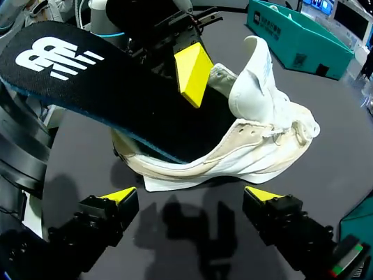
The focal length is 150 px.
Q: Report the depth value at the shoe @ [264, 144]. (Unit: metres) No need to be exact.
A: 0.14
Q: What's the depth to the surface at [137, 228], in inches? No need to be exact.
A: 7
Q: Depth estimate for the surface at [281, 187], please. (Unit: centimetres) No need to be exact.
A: 18
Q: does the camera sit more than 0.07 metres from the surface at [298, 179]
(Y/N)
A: Y
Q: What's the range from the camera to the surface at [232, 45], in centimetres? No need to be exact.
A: 37
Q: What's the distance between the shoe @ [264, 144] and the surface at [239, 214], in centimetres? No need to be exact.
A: 10
